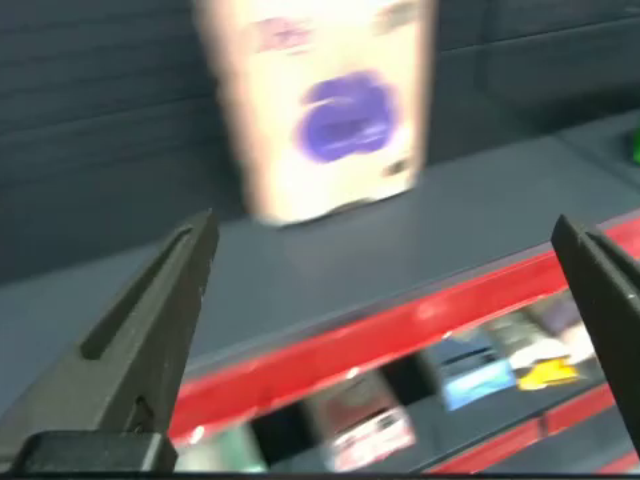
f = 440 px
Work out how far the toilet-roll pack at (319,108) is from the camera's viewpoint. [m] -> Approximately 0.336 metres.
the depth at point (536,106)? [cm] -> 53.8 centimetres from the camera.
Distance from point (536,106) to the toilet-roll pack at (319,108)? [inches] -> Looks like 13.8 inches.
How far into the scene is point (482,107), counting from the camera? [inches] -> It's 21.6 inches away.
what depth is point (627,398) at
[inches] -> Its depth is about 3.5 inches.
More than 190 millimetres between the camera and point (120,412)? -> no
